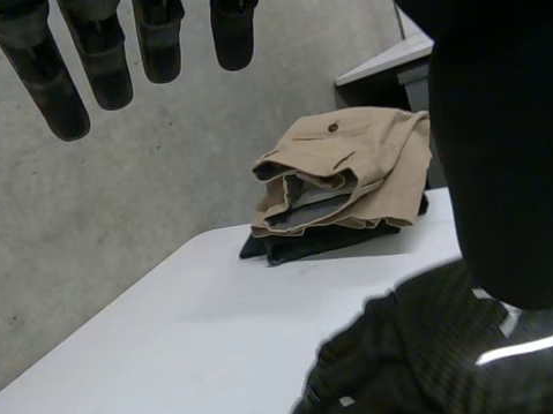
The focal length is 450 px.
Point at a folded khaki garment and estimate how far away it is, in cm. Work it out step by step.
Location: (350, 166)
Edges: (255, 177), (430, 163)
Size in pixels = sqrt((430 - 255)^2 + (177 - 163)^2) = 176 px
True size ≈ 23.7 cm
Depth = focal length * true size / size in pixels = 450 * 23.7 / 176 = 60.6 cm
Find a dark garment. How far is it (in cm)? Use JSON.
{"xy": [308, 243], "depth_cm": 66.2}
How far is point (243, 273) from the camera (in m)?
0.70
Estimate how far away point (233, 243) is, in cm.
86.3
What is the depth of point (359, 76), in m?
1.71
